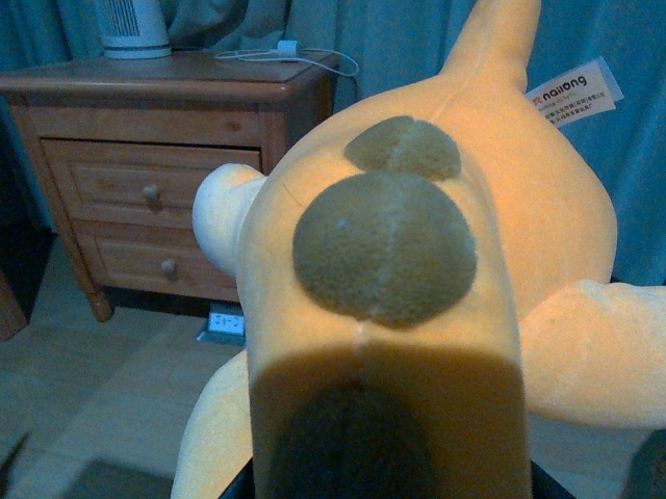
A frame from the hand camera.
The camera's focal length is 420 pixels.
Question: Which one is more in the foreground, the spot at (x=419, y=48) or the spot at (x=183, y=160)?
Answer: It's the spot at (x=183, y=160).

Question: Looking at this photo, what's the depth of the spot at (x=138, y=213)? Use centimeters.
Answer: Depth: 75.6 centimetres.

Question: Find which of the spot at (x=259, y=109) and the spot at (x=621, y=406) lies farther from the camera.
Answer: the spot at (x=259, y=109)

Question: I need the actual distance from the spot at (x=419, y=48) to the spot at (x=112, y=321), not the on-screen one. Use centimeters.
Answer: My estimate is 86.9 centimetres.

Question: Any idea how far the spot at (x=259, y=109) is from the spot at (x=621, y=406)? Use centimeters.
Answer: They're about 59.5 centimetres apart.

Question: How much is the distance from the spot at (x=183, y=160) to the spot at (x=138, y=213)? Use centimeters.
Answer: roughly 15.4 centimetres

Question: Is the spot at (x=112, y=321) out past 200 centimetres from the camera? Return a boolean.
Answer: false

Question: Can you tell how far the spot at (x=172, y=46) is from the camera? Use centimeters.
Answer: It's 90.8 centimetres away.

